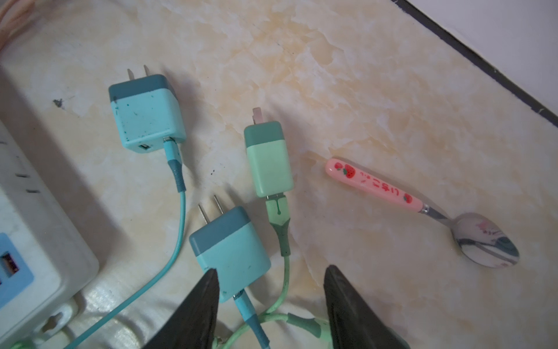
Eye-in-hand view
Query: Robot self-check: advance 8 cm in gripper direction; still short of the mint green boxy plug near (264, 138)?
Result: No.
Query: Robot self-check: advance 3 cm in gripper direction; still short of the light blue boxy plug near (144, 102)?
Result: Yes.
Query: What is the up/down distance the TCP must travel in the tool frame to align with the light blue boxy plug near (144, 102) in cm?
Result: up 6.4
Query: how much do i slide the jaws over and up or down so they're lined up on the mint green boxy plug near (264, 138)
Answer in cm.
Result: left 0.6 and up 4.6
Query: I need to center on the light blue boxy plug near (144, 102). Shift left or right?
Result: left
